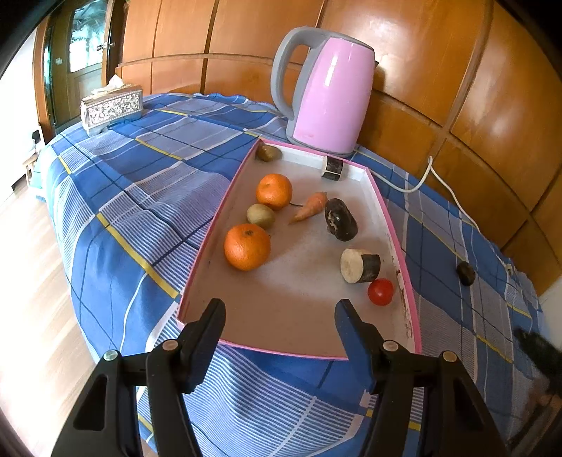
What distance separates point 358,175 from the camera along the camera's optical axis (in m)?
0.332

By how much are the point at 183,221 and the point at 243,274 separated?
8.7cm

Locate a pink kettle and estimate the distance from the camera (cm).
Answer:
(328, 95), 29.4 cm

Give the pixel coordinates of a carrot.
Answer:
[309, 206]

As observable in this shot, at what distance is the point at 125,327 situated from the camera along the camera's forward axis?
5.95 inches

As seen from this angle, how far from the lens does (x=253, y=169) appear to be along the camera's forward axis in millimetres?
291

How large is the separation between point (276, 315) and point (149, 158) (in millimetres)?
313

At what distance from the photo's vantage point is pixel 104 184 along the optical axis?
224 mm

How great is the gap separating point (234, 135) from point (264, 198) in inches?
9.05

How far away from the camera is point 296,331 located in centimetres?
16.0

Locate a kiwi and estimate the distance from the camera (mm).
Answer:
(260, 215), 208 mm

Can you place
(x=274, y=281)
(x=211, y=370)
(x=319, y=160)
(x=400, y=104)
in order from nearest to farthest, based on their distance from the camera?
(x=211, y=370) → (x=274, y=281) → (x=319, y=160) → (x=400, y=104)

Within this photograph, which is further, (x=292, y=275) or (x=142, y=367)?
(x=292, y=275)

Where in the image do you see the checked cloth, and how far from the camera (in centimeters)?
[141,197], 22.2 centimeters

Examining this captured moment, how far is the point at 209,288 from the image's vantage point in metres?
0.168

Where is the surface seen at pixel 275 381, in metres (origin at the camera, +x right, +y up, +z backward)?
(-0.003, -0.100, -0.136)

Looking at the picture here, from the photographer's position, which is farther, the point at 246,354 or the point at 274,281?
the point at 274,281

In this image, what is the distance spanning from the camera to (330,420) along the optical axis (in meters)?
0.117

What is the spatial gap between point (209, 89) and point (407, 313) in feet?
2.756

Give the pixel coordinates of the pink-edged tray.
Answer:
(302, 352)

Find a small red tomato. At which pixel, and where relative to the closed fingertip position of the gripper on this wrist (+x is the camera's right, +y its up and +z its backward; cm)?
[380,291], offset (9.1, -0.7, -4.6)

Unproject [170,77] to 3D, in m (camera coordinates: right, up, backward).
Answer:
(-0.454, 0.698, -0.605)

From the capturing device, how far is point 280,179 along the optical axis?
22.7cm
